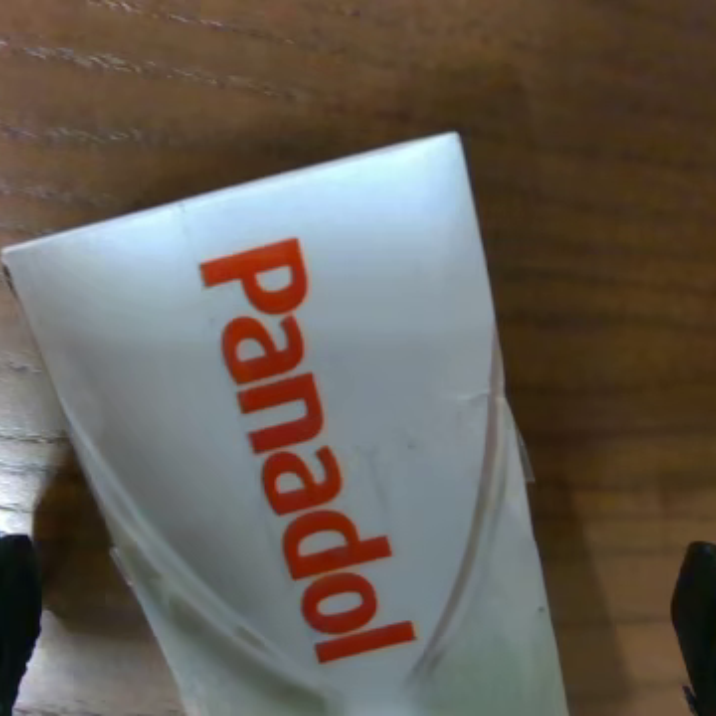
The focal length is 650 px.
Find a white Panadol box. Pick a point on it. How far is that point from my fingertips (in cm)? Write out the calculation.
Where the fingertips would meet: at (352, 592), depth ≈ 9.5 cm
White Panadol box: at (261, 317), depth ≈ 6.8 cm
Forward = object depth − fingertip depth = 6.8 − 9.5 = -2.7 cm
Right of the fingertips ≈ -1.0 cm
Down from the fingertips ≈ -3.9 cm
Total distance = √(forward² + right² + down²) = √((-2.7)² + (-1.0)² + (-3.9)²) = 4.8 cm
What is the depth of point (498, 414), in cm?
7.2
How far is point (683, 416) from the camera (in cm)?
10.9
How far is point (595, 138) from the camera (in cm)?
9.9
